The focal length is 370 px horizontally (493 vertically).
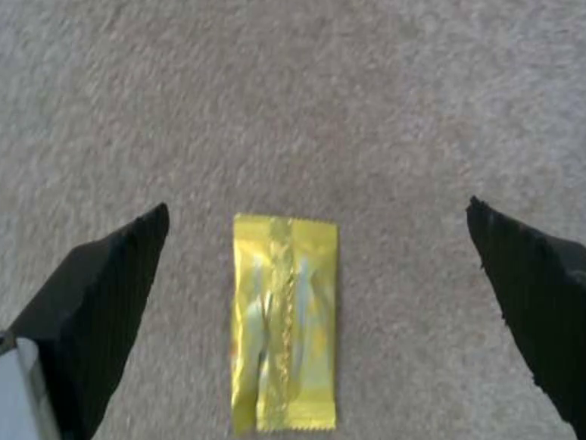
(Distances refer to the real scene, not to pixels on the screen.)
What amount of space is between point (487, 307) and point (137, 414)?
0.697ft

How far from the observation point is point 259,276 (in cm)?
20.1

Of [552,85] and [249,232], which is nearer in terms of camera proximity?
[249,232]

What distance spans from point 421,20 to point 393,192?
84mm

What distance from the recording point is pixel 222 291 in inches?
8.20

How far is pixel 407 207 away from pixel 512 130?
0.269ft

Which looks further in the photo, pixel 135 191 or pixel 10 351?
pixel 135 191

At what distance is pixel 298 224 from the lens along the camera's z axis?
210 millimetres

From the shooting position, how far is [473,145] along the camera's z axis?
0.761ft

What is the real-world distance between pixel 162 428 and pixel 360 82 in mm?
188

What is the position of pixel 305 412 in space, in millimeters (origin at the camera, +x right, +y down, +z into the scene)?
(7, 79, 203)

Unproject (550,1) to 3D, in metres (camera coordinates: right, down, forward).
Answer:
(0.169, -0.108, 0.243)

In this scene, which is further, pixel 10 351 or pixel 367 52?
pixel 367 52

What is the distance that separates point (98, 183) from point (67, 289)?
0.14 metres

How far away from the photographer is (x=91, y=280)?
8.4 cm

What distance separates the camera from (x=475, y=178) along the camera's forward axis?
0.23m

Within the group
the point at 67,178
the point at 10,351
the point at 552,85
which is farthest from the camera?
the point at 552,85

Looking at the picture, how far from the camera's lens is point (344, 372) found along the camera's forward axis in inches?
8.55

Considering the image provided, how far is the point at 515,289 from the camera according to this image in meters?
0.10

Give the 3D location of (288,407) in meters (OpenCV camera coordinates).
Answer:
(-0.003, 0.076, 0.201)

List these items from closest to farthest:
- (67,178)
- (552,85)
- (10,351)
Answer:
(10,351), (67,178), (552,85)

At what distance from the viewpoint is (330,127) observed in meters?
0.22

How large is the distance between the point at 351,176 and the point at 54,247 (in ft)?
0.55
